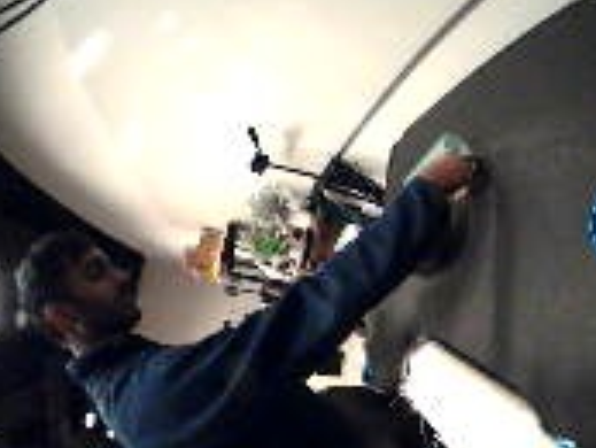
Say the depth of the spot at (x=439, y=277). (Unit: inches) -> 20.9 inches.
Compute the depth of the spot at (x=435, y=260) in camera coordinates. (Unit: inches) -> 20.6 inches.
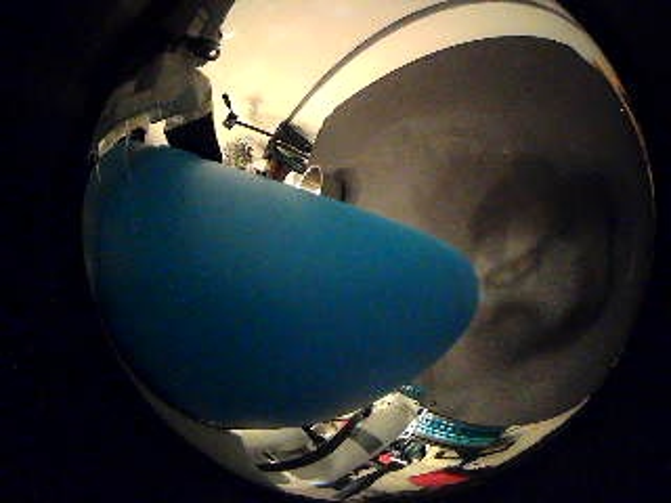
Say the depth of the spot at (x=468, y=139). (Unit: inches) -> 9.2 inches.
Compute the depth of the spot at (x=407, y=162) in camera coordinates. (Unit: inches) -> 12.6 inches.
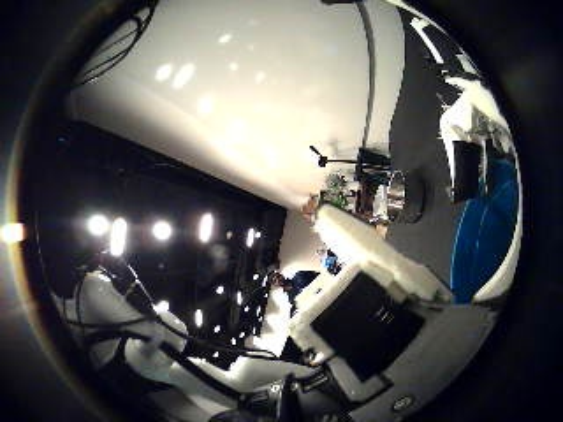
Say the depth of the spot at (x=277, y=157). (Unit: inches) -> 58.0 inches.
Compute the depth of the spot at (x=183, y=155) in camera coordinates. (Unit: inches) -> 66.7 inches.
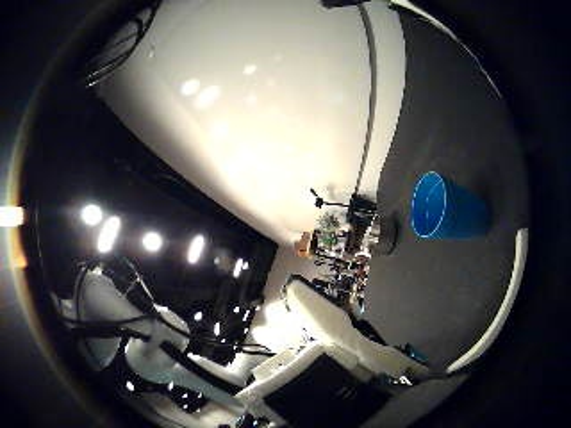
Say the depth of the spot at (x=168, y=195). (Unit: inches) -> 85.3 inches.
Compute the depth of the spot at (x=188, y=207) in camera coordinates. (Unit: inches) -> 102.7 inches.
